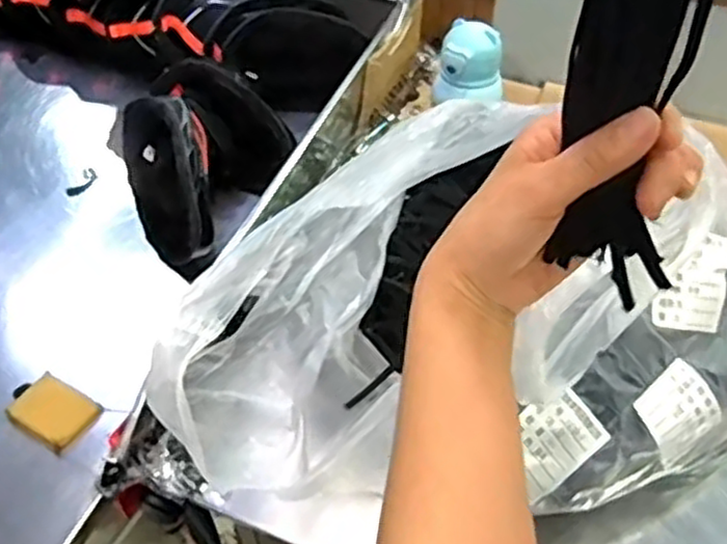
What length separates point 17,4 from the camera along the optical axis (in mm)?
1073

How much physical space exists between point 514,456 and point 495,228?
0.341ft

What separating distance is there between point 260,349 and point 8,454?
26.9 centimetres

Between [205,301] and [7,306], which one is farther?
[7,306]

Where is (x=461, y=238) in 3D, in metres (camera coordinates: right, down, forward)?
(0.046, -0.016, 0.352)

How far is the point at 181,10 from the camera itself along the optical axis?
982mm

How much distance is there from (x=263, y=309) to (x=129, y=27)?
1.983 feet

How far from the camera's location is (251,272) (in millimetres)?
555

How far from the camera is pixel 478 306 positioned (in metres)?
0.357

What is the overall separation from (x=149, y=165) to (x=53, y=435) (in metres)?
0.339

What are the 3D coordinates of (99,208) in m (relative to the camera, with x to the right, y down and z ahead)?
(-0.313, -0.076, 0.890)

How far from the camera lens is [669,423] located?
0.559 metres

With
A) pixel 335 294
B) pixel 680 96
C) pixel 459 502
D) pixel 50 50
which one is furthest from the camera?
pixel 50 50

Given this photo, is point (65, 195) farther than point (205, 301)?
Yes

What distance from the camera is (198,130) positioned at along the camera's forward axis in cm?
83.6

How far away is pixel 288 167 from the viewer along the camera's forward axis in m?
0.840

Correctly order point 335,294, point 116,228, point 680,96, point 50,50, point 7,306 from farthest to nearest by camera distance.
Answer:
point 50,50
point 680,96
point 116,228
point 7,306
point 335,294

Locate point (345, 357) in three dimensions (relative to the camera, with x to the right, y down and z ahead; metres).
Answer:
(-0.014, 0.067, 0.590)

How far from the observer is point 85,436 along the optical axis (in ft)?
2.221

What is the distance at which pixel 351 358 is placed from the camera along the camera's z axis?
1.998 feet

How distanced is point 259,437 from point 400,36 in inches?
24.18

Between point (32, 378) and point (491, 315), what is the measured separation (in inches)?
20.87
